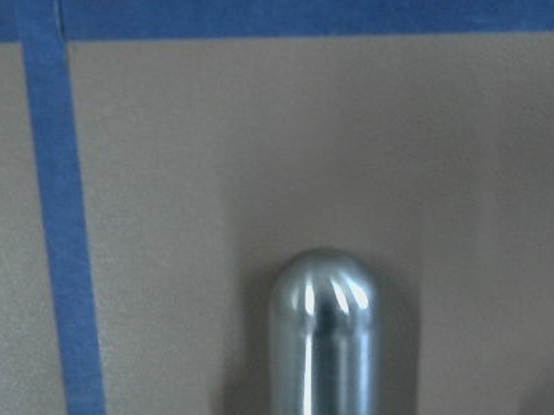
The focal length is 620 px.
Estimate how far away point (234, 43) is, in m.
0.133
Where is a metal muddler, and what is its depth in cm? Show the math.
Position in the image: (323, 331)
Edge pixels: (271, 368), (375, 368)
Apparent size = 375 - 271 = 104 px
True size ≈ 2.4 cm
Distance from the camera = focal length * true size / apparent size = 620 * 2.4 / 104 = 14.3 cm
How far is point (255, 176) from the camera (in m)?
0.140
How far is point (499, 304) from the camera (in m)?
0.147
